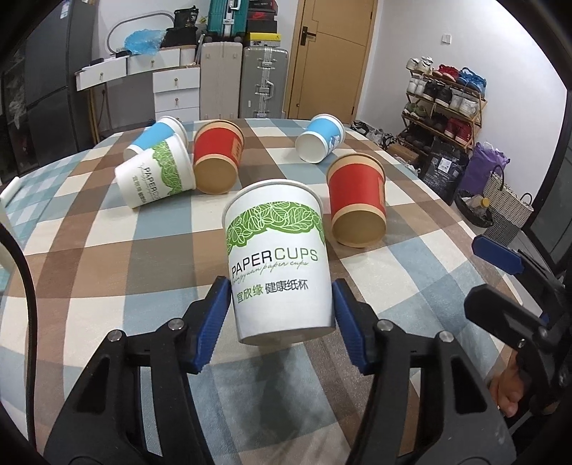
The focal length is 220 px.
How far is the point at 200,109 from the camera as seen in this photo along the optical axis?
4.607ft

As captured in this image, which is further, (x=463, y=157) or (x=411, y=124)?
(x=411, y=124)

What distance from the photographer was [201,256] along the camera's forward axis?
18.7 centimetres

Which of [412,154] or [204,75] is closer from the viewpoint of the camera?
[204,75]

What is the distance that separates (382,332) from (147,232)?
0.221 meters

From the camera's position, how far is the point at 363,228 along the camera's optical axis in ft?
0.647

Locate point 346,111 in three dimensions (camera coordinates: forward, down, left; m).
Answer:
(2.295, -1.350, -0.785)

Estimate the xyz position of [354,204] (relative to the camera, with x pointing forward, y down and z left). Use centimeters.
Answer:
(18.8, -1.8, -6.6)

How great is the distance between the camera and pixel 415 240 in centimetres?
24.1

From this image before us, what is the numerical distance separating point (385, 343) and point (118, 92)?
2.261m

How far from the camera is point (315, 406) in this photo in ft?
0.343

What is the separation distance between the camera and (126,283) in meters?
0.151

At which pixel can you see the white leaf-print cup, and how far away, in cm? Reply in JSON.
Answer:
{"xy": [277, 258], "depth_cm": 10.5}

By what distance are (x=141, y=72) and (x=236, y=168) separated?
1.559m

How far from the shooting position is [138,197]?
8.02 inches

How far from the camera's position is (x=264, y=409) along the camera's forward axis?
0.101 metres

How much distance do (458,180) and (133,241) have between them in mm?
1659

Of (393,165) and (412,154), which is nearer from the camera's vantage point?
(393,165)
